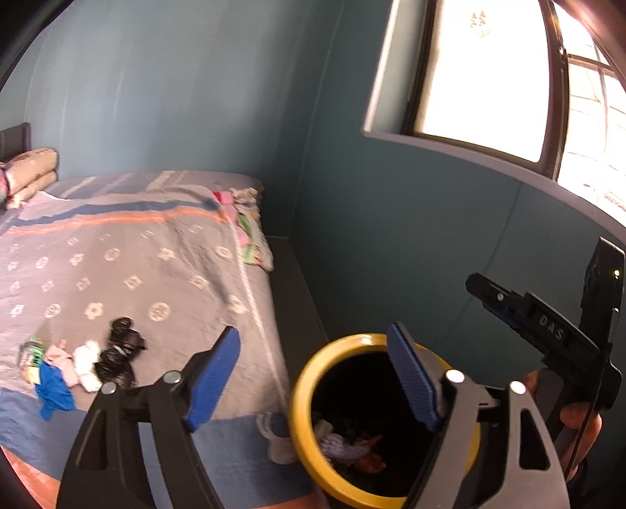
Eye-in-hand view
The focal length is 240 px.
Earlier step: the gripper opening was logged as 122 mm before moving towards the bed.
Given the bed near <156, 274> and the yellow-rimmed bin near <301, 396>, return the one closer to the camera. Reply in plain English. The nearer one is the yellow-rimmed bin.
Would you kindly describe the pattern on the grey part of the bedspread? It has small pale motifs, including flower-like, round and diamond shapes.
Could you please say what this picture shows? A gripper's two blue-padded jaws are in front of a bed with small crumpled items on it and a dark bin with a yellow rim, in a blue-walled room with a window, while a hand holds another black device at the right.
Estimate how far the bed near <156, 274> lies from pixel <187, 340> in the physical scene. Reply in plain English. Around 20.8 centimeters, point to point.
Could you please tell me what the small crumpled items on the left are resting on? On the bed
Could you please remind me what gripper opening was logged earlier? 122 mm
